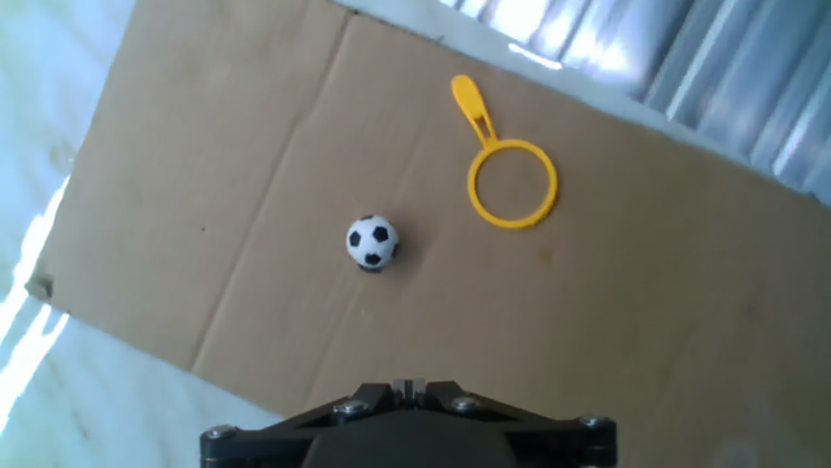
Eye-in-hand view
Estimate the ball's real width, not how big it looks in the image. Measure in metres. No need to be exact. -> roughly 0.03m
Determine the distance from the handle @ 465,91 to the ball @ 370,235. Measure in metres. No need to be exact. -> roughly 0.12m
